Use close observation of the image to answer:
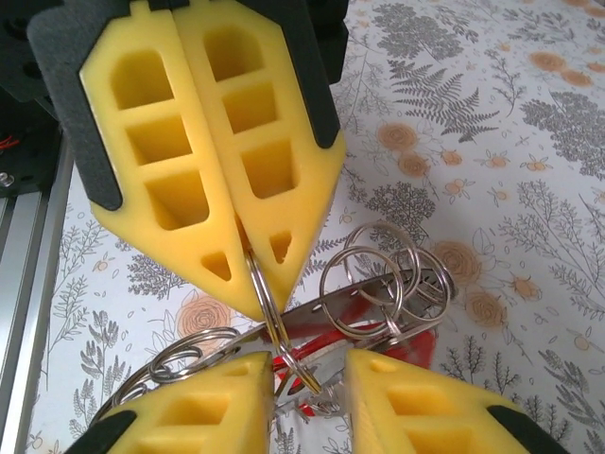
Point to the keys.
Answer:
(373, 326)

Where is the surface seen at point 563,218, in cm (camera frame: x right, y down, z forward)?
(22.1, -0.7, 31.1)

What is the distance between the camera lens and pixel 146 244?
71 mm

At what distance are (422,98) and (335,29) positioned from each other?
32.2 centimetres

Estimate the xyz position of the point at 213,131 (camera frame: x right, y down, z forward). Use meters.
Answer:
(-0.018, -0.019, 0.072)

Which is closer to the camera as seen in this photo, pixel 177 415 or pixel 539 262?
pixel 177 415

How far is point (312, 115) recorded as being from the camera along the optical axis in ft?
0.25

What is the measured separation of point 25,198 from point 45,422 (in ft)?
0.68

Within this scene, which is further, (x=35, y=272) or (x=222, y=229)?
(x=35, y=272)

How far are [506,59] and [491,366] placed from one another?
38.2cm

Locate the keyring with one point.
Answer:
[378, 274]

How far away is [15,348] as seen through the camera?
0.26 metres

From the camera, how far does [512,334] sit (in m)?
0.26

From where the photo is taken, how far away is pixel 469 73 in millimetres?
434

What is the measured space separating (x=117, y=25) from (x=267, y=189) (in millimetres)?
43

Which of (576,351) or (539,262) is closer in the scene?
(576,351)

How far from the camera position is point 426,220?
1.029ft

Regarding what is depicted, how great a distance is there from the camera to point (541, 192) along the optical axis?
1.077 feet

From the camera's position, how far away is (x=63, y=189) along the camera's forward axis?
344 millimetres
